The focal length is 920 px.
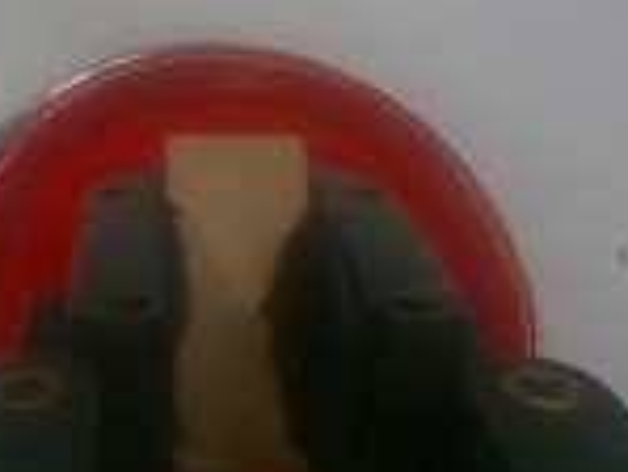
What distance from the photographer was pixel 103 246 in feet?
0.285

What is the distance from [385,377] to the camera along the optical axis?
0.262ft

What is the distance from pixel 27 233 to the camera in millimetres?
110

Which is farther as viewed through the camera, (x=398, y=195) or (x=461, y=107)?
(x=461, y=107)

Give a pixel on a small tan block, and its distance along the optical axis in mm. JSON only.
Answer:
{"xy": [233, 297], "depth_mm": 97}

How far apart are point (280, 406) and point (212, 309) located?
1.2cm

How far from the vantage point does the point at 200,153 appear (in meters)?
0.100

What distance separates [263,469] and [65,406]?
0.030 metres

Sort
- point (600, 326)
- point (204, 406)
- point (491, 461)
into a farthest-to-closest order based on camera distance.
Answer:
point (600, 326), point (204, 406), point (491, 461)

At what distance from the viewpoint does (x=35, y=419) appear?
0.068 metres

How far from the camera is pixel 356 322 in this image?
8.3cm

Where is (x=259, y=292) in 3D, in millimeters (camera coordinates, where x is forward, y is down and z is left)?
(98, 6, 6)

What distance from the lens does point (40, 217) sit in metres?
0.111

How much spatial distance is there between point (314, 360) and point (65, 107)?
1.92 inches

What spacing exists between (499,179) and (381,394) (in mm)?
75

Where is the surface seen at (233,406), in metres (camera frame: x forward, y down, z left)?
(0.095, 0.018, 0.009)

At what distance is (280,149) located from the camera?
3.96 inches

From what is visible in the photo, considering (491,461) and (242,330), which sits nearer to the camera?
(491,461)
